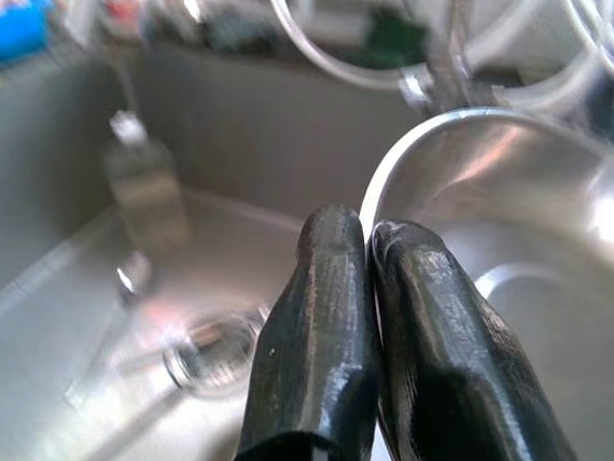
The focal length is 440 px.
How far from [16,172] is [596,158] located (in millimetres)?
537

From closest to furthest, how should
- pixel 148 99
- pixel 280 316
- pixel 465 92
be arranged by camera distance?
pixel 280 316, pixel 465 92, pixel 148 99

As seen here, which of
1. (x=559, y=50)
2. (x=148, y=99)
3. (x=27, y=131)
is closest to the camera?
(x=559, y=50)

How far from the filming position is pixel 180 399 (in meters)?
0.416

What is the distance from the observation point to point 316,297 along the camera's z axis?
6.3cm

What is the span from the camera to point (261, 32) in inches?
18.21

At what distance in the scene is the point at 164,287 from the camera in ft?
1.709

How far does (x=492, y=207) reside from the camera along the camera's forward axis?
162 mm

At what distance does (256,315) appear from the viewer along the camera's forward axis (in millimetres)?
491

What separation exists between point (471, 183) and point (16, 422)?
1.485ft

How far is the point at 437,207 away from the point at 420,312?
95mm

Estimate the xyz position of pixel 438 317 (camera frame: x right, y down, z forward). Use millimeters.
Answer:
(19, 12, 61)

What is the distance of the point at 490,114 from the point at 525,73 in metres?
0.297

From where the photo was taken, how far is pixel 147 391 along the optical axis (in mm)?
421

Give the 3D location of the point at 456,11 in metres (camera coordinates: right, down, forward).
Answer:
(0.090, -0.132, 0.249)

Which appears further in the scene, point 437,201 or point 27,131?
point 27,131

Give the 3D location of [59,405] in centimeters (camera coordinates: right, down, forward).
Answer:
(-23.6, 16.7, 40.9)

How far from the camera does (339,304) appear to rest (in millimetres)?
62

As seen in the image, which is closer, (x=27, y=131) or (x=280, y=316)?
(x=280, y=316)

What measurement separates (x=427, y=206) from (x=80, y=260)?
1.709 feet

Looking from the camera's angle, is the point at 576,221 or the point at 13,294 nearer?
the point at 576,221

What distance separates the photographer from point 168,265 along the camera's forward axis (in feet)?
1.793

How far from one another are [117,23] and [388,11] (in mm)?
332
